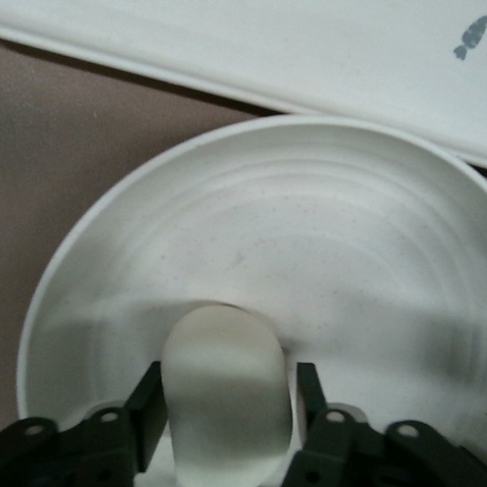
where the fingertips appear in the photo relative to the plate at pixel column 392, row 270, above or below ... Below.
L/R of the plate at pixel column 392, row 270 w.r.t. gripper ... Right.
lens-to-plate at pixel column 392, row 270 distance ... 15.8 cm.
